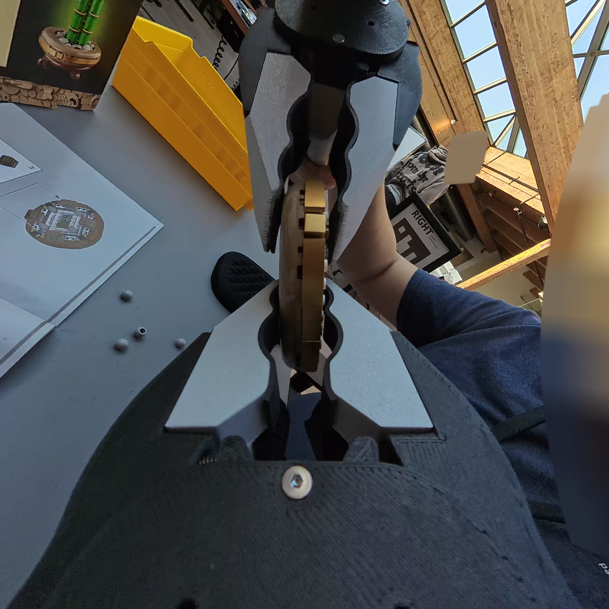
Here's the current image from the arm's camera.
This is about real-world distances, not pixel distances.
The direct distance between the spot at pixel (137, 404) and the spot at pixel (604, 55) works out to 759.6 cm.
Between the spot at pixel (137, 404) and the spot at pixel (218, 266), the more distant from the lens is the spot at pixel (218, 266).
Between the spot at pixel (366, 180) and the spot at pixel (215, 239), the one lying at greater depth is the spot at pixel (215, 239).
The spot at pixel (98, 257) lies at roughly 26.3 cm from the camera.
